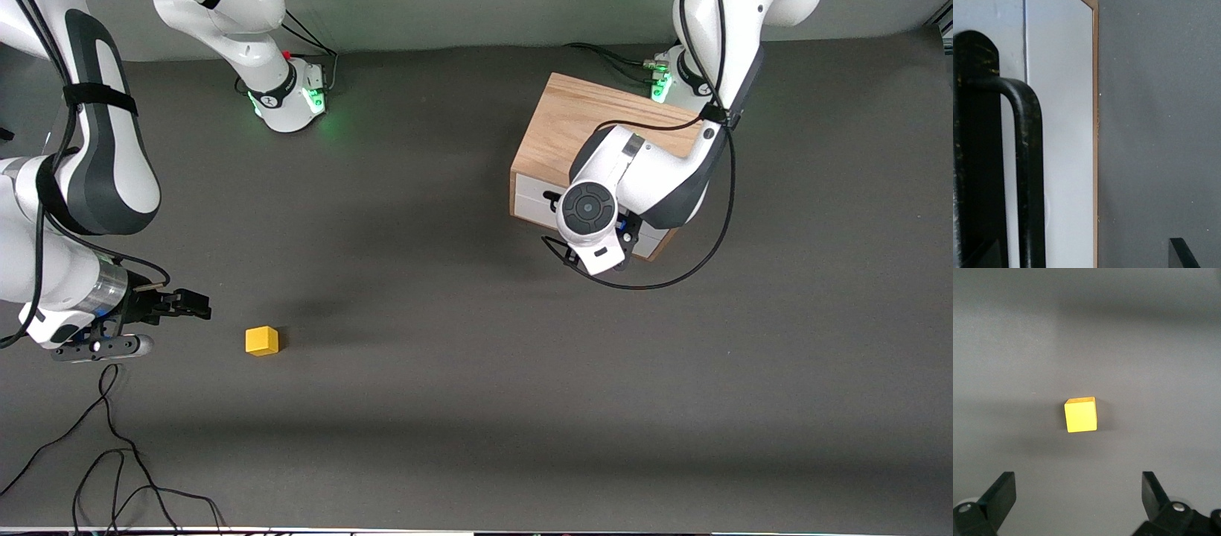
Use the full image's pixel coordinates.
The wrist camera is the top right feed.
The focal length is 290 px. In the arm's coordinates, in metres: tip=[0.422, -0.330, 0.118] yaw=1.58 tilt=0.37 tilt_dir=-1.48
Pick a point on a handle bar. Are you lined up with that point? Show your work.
Handle bar: pixel (1031, 190)
Spot straight below the gripper: (1140, 197)
Offset right in the picture ~ -0.008 m
Offset up in the picture ~ 0.048 m
Picture right, in the arm's axes = (cos(yaw), sin(yaw)) = (cos(1.58), sin(1.58)) = (-0.009, 1.000)
Picture up, in the arm's axes = (-sin(yaw), cos(yaw)) = (-1.000, -0.009)
Move = offset right * picture right + offset up * picture up = -0.008 * (-0.009, 1.000) + 0.048 * (-1.000, -0.009) = (-0.048, -0.008) m
Goal = tip + move = (0.422, -0.330) + (-0.048, -0.008) = (0.374, -0.338) m
Distance to move = sqrt((-0.048)**2 + (-0.008)**2) = 0.049 m
Lined up (within 0.02 m)? 0.049 >= 0.02, so no
